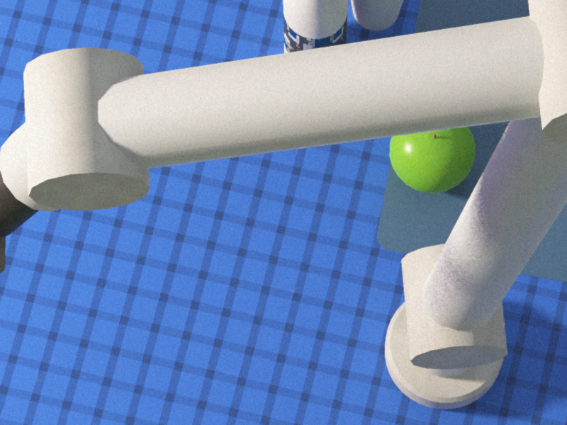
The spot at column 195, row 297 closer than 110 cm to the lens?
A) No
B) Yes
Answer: A
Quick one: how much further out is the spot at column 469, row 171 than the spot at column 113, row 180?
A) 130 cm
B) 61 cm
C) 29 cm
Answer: B
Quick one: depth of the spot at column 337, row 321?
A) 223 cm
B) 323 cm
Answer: A
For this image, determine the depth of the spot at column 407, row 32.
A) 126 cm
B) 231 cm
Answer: B
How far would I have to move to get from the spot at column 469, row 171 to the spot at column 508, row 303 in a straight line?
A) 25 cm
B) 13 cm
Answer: B
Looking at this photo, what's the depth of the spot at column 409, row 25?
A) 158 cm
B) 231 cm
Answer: B
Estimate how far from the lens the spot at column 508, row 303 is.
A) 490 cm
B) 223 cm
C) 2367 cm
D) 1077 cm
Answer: B
